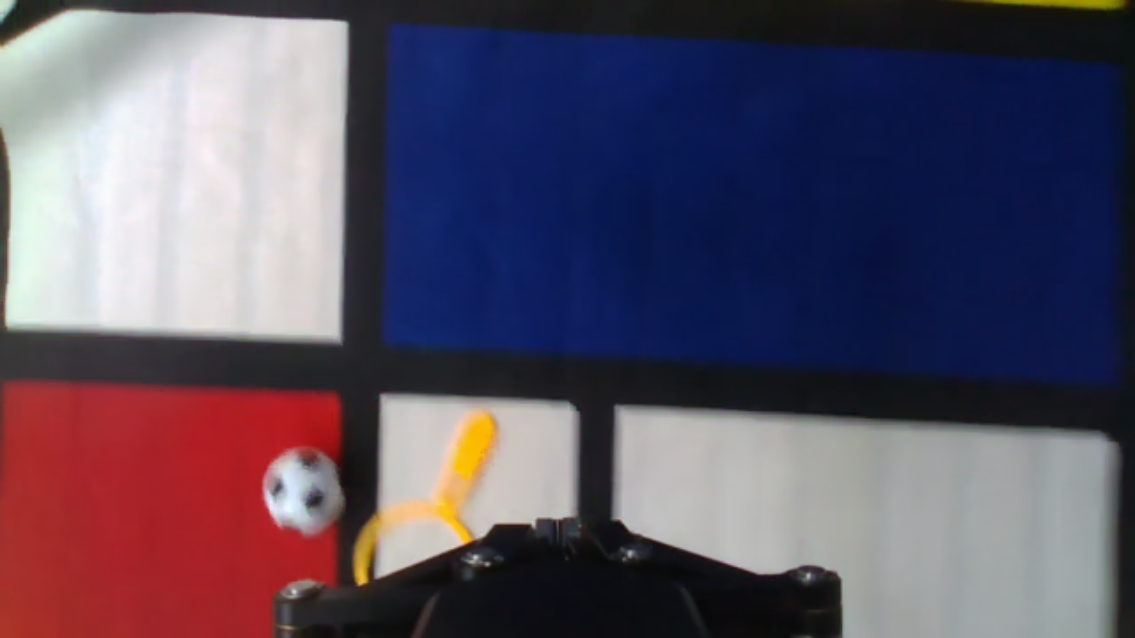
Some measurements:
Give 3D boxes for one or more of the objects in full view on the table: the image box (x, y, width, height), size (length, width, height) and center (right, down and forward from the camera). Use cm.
- small soccer ball: [262, 448, 82, 89]; [3.7, 2.9, 3.0]; [-11.5, 7.6, 35.7] cm

